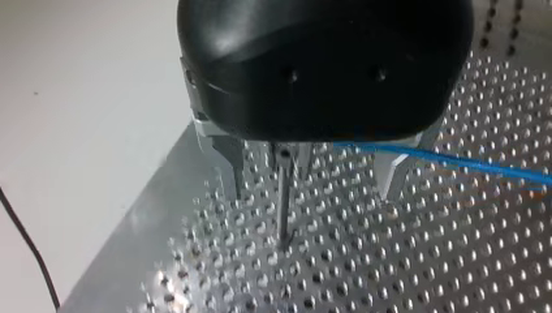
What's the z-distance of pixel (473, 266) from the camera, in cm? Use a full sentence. Pixel (473, 266) has a depth from the camera of 32.4 centimetres.
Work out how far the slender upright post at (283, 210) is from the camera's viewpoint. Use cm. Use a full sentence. The distance between the lens and the slender upright post at (283, 210) is 29.0 centimetres.
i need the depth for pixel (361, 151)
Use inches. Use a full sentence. Looking through the camera, pixel (361, 151) is about 15.1 inches away.
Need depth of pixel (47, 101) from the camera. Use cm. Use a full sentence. The distance between the lens and pixel (47, 101) is 42.7 centimetres.
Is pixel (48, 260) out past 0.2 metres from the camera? Yes.
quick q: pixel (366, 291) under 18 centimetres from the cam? No.
